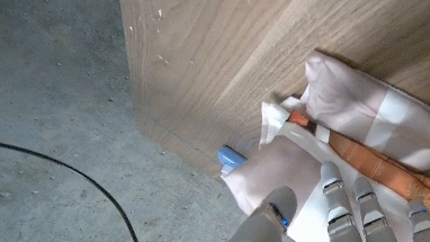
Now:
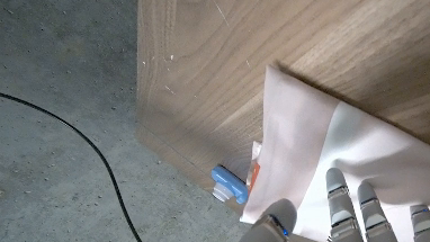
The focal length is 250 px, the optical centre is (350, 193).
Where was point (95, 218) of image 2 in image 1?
[105, 214]
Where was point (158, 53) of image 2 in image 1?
[144, 11]
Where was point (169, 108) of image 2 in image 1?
[165, 84]
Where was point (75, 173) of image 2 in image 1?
[81, 170]
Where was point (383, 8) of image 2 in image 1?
out of view
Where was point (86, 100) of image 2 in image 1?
[81, 93]
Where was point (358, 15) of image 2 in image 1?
out of view
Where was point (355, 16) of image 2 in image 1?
out of view
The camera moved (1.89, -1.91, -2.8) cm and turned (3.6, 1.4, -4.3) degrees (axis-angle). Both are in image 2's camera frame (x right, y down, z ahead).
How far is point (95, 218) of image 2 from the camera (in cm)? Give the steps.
Match in image 1: (105, 214)
Lens distortion: small
Corrected for the turn = (105, 214) rotated by (-3.6, -1.4, 4.3) degrees = (90, 211)
Shift in y = 211 − 218 = -7 px, too small to triangulate
Estimated depth ≈ 68.2 cm
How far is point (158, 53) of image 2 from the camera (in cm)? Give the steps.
Match in image 1: (144, 11)
Lens distortion: small, but non-square pixels can throw off triangulation
Estimated depth ≈ 27.3 cm
